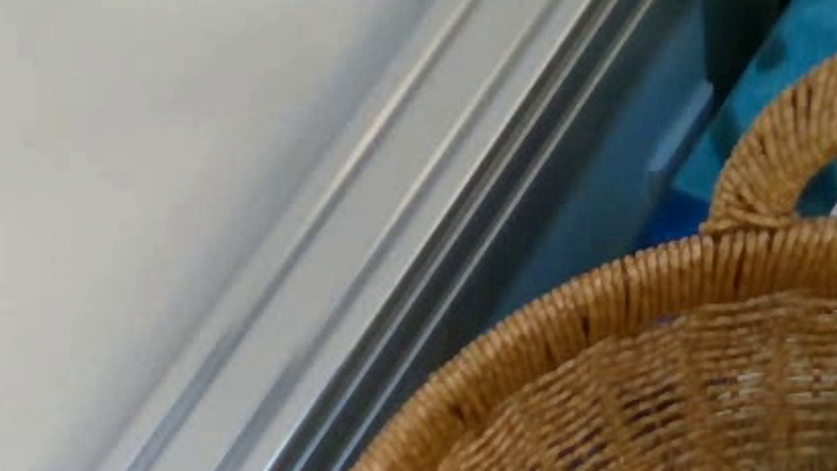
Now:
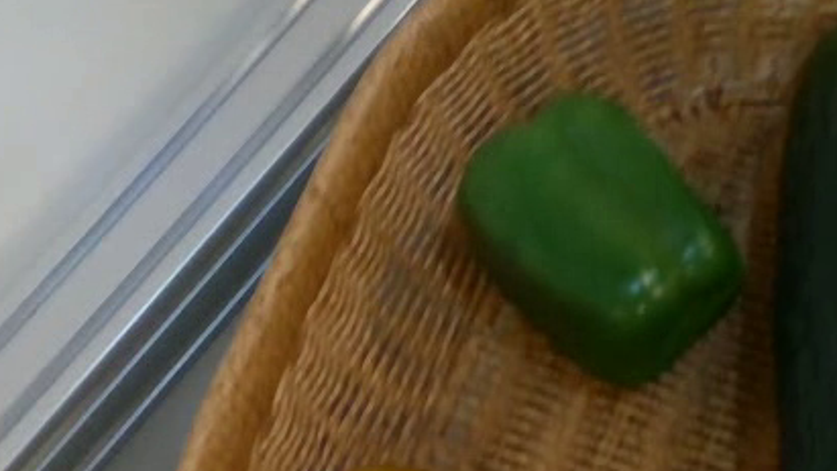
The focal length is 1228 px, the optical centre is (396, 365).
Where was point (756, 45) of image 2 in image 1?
[792, 421]
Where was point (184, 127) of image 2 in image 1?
out of view
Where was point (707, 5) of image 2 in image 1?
[727, 381]
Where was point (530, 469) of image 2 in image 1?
out of view
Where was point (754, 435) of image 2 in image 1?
out of view
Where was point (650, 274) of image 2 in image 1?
out of view
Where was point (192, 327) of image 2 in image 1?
out of view
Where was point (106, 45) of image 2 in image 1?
out of view
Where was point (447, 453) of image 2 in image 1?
out of view
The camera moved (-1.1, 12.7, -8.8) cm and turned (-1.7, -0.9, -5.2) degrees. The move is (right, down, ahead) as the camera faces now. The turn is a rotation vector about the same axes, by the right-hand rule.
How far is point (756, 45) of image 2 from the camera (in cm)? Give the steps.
Same point in image 1: (792, 421)
Lens distortion: small
Without the rotation = (792, 421) rotated by (1.7, 0.9, 5.2) degrees = (808, 421)
Shift in y = 421 - 45 = 376 px
Pixels from centre = 421 - 365 = 56 px
Depth = (focal length * move down - pixels from centre * move ahead) / shift = (1228 * 12.7 - 56 * (-8.8)) / 376 = (15595.6 - (-492.8)) / 376 = 16088.4 / 376 = 42.8 cm
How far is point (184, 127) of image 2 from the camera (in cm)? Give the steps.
Same point in image 1: out of view, so can't triangulate
Estimated depth ~ 52.0 cm
